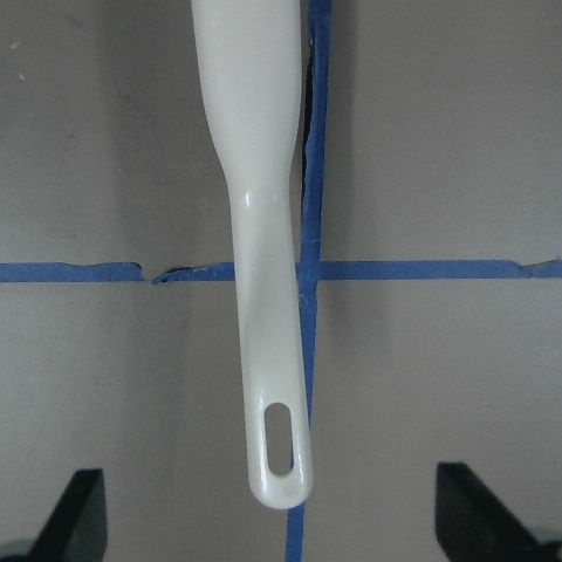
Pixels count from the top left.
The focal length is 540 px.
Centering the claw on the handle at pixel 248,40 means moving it 0.4 cm left and 14.0 cm up.
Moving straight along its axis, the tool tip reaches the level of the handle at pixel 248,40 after 4.7 cm.
